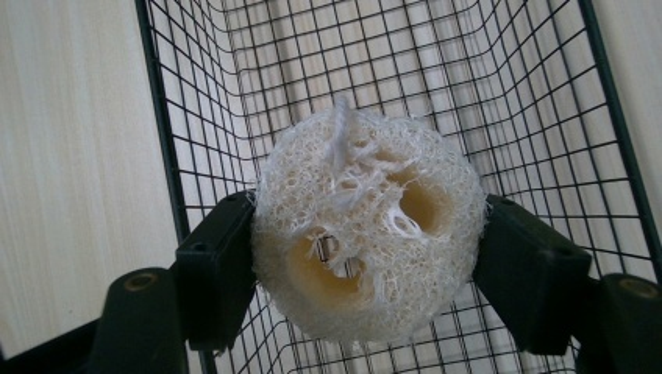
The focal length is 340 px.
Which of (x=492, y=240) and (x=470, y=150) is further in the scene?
(x=470, y=150)

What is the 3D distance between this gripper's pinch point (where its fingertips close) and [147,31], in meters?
0.095

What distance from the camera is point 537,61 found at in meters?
0.182

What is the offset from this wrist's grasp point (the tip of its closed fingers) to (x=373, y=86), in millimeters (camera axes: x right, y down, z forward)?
(16, -63, 78)

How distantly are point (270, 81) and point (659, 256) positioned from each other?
184mm

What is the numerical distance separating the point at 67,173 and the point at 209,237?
19.4 centimetres

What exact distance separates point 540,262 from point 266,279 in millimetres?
59

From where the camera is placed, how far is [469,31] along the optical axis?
18.7 centimetres

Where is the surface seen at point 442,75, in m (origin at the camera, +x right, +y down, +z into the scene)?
(0.062, -0.062, 0.187)

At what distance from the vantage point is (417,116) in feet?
0.610

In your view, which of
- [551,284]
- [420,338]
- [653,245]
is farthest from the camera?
[420,338]

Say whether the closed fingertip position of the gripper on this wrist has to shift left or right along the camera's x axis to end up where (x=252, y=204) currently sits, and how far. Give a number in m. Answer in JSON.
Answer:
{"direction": "left", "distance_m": 0.029}

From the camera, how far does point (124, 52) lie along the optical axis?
208 mm

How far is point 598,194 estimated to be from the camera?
17.3cm

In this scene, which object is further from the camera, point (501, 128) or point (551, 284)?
point (501, 128)

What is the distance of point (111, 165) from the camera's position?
205 millimetres

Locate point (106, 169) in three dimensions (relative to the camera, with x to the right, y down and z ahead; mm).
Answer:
(-136, -11, 205)

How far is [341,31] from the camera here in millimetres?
194

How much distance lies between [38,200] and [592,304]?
10.72 inches

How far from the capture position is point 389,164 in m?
0.071

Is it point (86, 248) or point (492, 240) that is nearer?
point (492, 240)

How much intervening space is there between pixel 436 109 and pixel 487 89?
0.097ft

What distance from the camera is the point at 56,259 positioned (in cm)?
20.5

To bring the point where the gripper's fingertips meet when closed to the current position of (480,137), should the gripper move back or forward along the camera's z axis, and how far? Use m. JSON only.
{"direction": "forward", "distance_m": 0.070}

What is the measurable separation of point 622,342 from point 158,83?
0.450ft

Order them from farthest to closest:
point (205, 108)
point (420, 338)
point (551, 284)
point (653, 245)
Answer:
point (205, 108), point (420, 338), point (653, 245), point (551, 284)

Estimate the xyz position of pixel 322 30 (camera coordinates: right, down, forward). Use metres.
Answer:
(-0.005, -0.090, 0.195)
